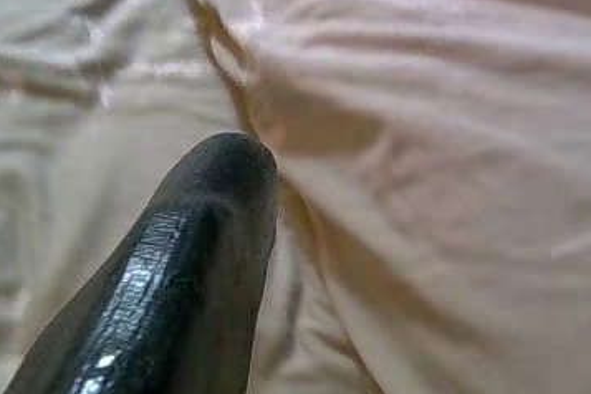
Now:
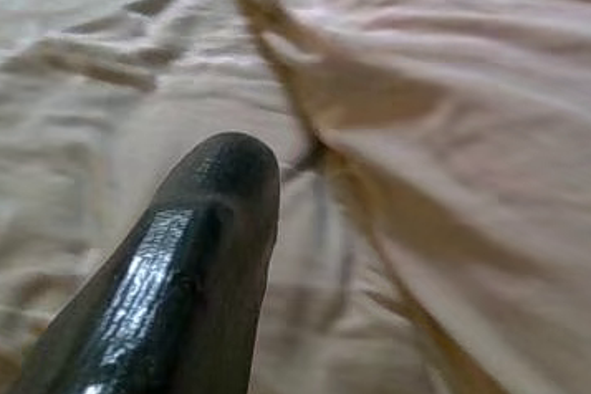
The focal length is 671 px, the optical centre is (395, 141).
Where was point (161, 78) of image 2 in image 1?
[104, 92]
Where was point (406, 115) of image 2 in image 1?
[344, 147]
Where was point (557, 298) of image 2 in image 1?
[495, 369]
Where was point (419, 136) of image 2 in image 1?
[357, 173]
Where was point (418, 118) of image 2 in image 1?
[356, 152]
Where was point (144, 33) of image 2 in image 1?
[88, 41]
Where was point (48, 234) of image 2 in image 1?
out of view
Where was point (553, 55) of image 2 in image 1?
[505, 76]
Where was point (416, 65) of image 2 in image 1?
[354, 91]
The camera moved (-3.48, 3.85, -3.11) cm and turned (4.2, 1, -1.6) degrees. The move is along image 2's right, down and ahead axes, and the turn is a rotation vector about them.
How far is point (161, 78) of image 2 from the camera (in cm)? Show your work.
Same point in image 1: (104, 92)
Lens distortion: small
With the camera's turn undone = (104, 92) rotated by (-4.2, -1, 1.6) degrees = (92, 133)
Parallax in x = 92 - 161 = -69 px
Pixels from centre = 92 - 395 = -303 px
Depth = (focal length * move right - pixels from centre * move ahead) / parallax = (671 * (-3.48) - (-303) * (-3.11)) / (-69) = (-2335.08 - 942.33) / (-69) = -3277.41 / (-69) = 47.5 cm
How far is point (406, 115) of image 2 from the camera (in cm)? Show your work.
Same point in image 1: (344, 147)
Lens distortion: small
With the camera's turn undone = (344, 147) rotated by (-4.2, -1, 1.6) degrees = (331, 195)
Parallax in y = 195 - 115 = 80 px
Pixels from centre = 195 - 141 = 54 px
Depth = (focal length * move down - pixels from centre * move ahead) / parallax = (671 * 3.85 - 54 * (-3.11)) / 80 = (2583.35 - (-167.94)) / 80 = 2751.29 / 80 = 34.4 cm
